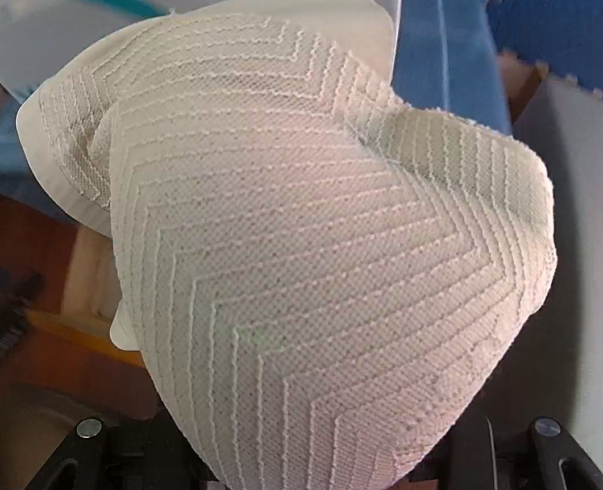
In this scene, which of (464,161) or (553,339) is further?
(553,339)

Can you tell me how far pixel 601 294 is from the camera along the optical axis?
16.2 centimetres

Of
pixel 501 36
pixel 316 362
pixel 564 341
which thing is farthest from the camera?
pixel 501 36

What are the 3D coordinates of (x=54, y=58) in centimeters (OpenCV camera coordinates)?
(-14.0, -10.4, 13.6)

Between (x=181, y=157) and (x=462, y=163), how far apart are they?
0.049m

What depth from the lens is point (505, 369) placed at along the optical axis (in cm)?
24.9

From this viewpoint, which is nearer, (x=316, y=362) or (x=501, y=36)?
(x=316, y=362)

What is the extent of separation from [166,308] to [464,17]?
27.8cm

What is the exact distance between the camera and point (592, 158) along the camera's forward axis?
0.192 meters

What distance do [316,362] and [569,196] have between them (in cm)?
24.8

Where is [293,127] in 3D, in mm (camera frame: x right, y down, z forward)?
(-1, -20, 56)

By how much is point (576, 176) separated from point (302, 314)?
25.3 cm

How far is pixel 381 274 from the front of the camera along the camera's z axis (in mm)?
50

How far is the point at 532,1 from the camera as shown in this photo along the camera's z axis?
13.03 inches

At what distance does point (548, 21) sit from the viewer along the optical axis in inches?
13.85

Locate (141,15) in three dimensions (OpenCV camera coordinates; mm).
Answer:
(-70, -98, 113)

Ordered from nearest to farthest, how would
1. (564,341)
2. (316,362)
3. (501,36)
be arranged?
(316,362) < (564,341) < (501,36)

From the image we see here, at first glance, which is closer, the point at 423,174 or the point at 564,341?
the point at 423,174

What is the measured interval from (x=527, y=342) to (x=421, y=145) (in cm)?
24.6

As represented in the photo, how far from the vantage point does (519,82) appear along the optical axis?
52.4 cm

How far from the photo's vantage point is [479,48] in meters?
0.191

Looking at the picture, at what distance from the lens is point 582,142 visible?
0.197 m

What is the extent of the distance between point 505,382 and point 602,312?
115 millimetres
